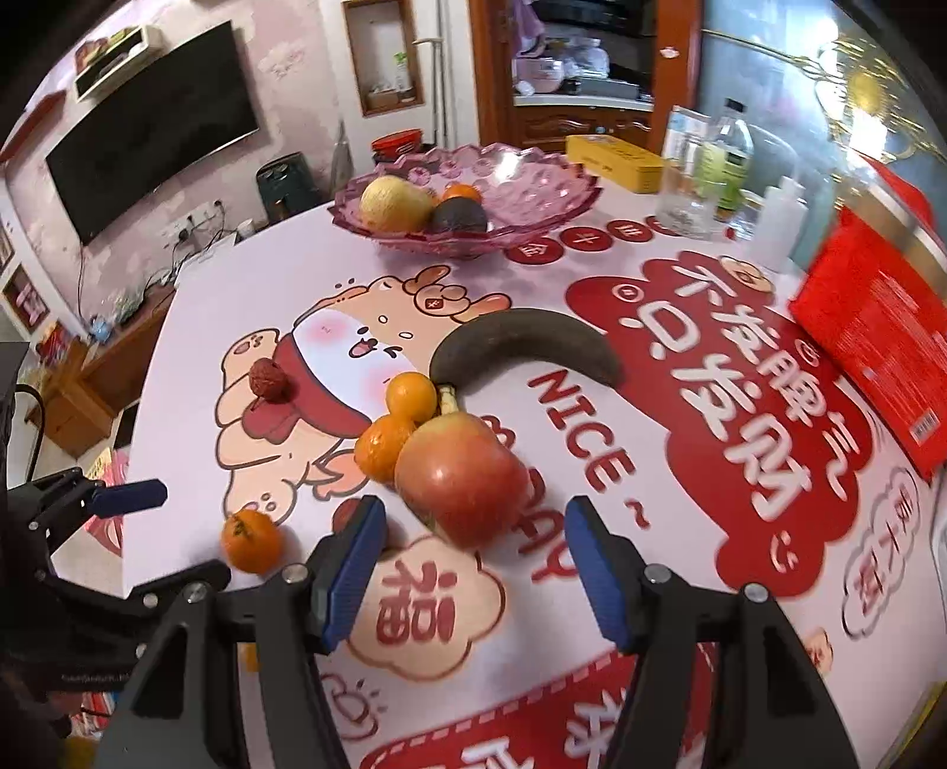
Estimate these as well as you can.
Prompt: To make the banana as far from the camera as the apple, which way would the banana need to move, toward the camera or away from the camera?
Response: toward the camera

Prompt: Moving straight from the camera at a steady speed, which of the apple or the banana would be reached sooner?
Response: the apple

